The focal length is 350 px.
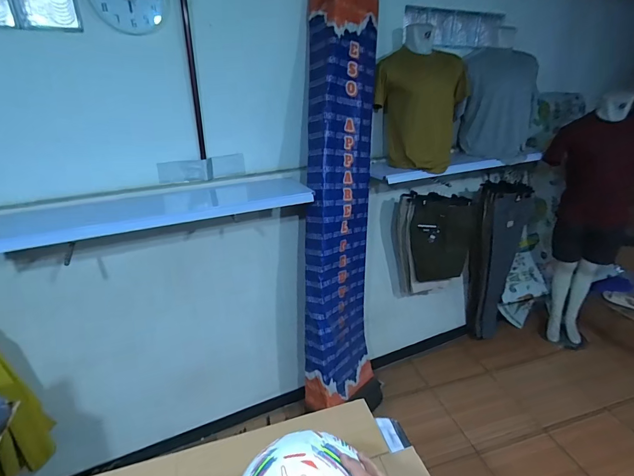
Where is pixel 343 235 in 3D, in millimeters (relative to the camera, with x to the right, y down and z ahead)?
(125, -14, 1639)

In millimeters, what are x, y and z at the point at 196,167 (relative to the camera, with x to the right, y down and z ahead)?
(-542, -318, 1558)

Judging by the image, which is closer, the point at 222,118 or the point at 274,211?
the point at 222,118

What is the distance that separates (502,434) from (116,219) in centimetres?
209.8

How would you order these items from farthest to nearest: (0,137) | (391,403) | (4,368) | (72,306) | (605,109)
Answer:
1. (391,403)
2. (605,109)
3. (72,306)
4. (0,137)
5. (4,368)

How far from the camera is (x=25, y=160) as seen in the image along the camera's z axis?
4.571 ft

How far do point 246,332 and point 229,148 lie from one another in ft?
3.07

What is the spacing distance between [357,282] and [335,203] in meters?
0.48

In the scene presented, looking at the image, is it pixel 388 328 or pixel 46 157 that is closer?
pixel 46 157

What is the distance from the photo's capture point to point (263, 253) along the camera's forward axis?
1.75 metres

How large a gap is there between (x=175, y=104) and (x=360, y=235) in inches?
41.59

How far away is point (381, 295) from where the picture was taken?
2066 millimetres

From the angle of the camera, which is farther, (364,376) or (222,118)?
(364,376)

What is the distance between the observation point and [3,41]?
4.003 ft

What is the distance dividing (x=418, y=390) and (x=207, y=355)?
1.23m

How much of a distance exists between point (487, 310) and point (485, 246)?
0.45 metres

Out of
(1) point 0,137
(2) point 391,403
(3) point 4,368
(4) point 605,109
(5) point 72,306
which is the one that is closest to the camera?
(3) point 4,368

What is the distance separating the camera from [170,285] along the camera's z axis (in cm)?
165.0

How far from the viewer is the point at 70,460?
4.886 feet

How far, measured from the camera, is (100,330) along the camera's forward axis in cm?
155.1

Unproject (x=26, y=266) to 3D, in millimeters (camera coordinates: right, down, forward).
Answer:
(-1166, 115, 1386)

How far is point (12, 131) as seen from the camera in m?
1.34

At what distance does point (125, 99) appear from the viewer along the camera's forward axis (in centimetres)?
151.2
